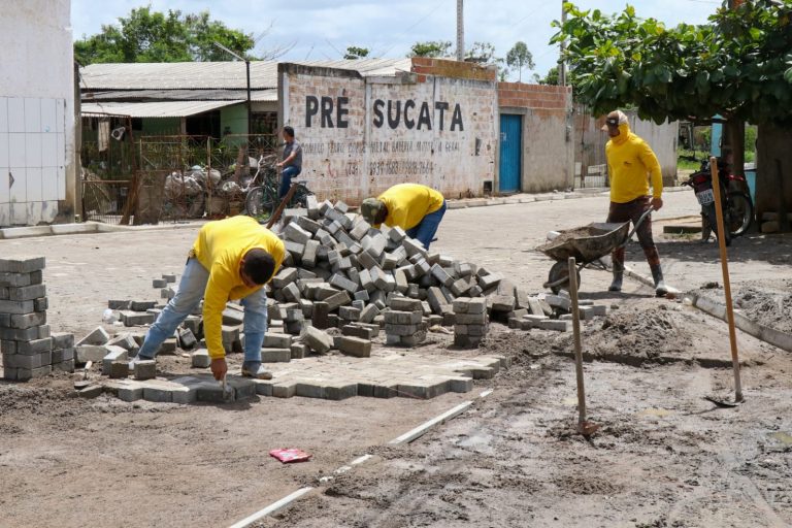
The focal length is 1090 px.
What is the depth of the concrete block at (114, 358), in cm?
737.9
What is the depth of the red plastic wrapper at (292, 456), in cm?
559.8
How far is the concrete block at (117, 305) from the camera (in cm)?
989.1
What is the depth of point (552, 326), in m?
9.406
